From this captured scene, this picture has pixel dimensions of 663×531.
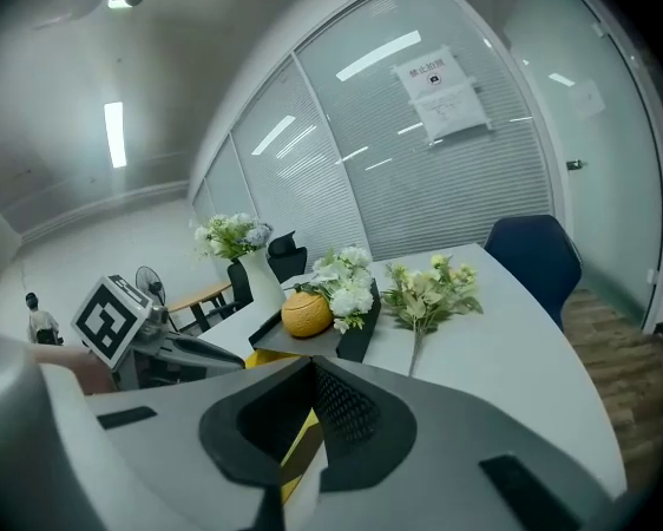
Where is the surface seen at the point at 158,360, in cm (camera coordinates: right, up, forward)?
(-16.8, -9.4, 11.5)

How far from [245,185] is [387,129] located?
1.52 metres

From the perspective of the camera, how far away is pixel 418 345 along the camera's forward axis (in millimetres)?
260

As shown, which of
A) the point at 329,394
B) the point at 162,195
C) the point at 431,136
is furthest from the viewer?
the point at 162,195

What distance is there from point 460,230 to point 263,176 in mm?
1641

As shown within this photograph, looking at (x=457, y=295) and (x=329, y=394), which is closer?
(x=329, y=394)

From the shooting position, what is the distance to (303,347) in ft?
0.91

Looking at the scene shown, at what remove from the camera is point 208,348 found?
0.19 m

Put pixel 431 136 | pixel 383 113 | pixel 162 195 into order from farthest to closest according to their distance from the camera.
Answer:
pixel 162 195
pixel 383 113
pixel 431 136

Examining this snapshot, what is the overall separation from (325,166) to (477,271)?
1107 millimetres

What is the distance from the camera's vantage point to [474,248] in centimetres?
59.8

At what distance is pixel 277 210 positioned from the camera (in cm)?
157.7

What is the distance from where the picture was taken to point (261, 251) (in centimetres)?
44.8

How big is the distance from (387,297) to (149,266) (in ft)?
13.25

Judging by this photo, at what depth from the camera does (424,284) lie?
33.2 centimetres

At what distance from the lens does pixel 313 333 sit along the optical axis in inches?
11.59

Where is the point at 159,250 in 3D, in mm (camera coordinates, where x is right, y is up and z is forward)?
(-3283, 306, 2539)

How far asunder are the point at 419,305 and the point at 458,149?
91.3 cm

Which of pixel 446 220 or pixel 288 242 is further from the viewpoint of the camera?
pixel 288 242

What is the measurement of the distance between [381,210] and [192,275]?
3.63 metres

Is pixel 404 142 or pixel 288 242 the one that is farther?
pixel 288 242

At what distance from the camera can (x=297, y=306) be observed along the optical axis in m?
0.30

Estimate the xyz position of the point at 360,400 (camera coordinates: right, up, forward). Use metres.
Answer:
(0.013, -0.056, 0.064)
